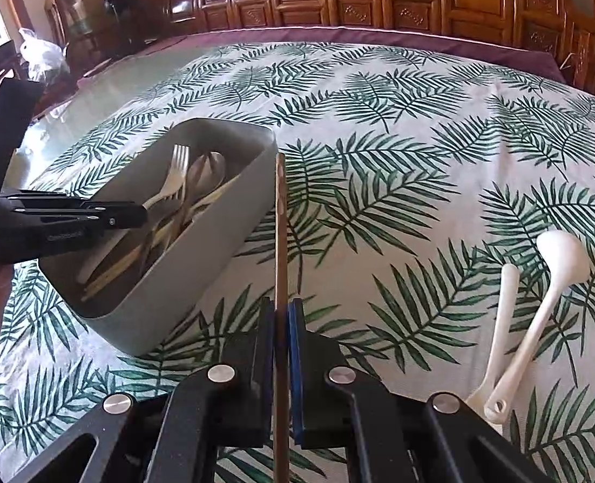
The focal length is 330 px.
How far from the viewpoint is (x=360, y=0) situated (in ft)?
3.29

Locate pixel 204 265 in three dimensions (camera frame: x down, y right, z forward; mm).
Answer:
(17, -65, 227)

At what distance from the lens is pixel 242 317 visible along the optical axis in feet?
0.72

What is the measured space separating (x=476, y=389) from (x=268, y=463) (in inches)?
4.92

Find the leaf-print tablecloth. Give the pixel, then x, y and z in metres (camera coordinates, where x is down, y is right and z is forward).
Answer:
[418, 165], at (-0.071, 0.115, 0.297)

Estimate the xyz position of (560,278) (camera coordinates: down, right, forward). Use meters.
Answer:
(0.028, 0.181, 0.175)

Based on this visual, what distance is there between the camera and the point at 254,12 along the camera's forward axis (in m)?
1.24

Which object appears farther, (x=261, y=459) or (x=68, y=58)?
(x=68, y=58)

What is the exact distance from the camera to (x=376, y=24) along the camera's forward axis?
1.03m

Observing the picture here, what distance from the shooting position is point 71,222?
0.534 feet

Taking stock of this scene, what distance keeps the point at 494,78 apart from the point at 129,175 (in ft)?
1.74

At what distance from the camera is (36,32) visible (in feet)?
4.25

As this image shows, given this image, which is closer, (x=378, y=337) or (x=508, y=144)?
(x=378, y=337)

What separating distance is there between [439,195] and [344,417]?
238 millimetres

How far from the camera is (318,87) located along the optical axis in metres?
0.44

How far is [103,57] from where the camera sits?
1424 millimetres

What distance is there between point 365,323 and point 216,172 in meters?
0.20

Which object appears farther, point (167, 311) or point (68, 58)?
point (68, 58)
